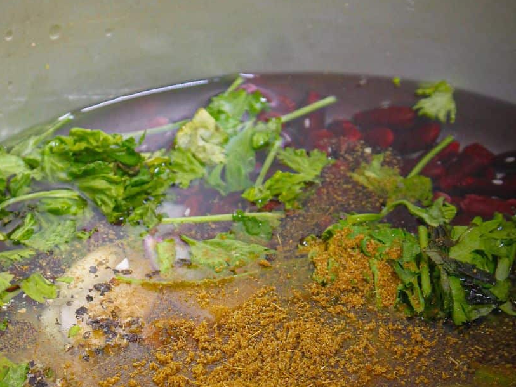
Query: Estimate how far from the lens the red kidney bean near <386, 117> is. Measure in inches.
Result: Approximately 14.8 inches.
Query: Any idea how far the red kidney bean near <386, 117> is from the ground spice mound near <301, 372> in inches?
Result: About 3.4 inches, straight-line.
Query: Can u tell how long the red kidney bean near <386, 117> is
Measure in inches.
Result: Roughly 0.6 inches.
